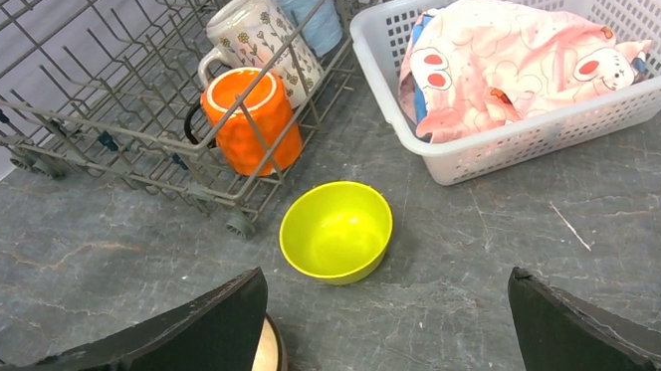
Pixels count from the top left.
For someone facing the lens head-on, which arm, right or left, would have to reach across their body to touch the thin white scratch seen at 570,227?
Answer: right
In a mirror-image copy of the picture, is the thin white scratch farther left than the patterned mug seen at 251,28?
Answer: yes
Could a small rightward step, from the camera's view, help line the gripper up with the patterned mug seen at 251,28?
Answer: no
